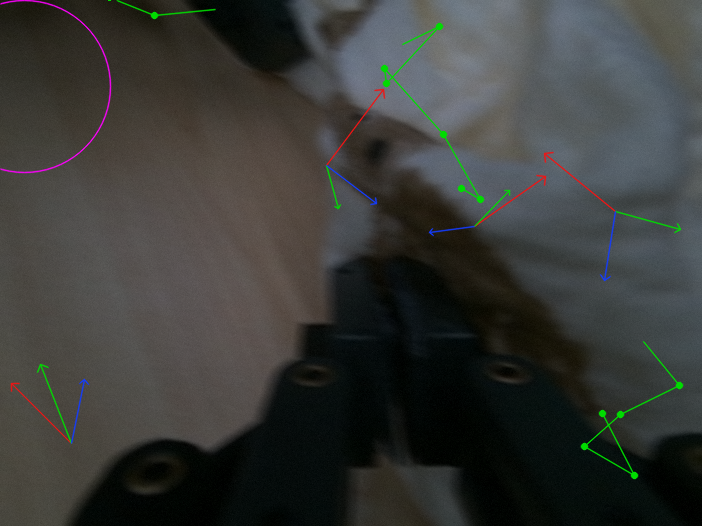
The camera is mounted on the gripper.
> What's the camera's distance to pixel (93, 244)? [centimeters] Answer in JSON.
{"value_cm": 14.0}
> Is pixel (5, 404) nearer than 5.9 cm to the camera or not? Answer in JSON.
{"value": false}
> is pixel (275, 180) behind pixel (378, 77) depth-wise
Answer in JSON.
{"value": true}
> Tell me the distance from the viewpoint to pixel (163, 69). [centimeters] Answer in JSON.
{"value_cm": 16.6}
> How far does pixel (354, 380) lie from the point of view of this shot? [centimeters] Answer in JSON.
{"value_cm": 7.5}
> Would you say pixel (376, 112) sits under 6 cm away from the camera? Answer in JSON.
{"value": false}
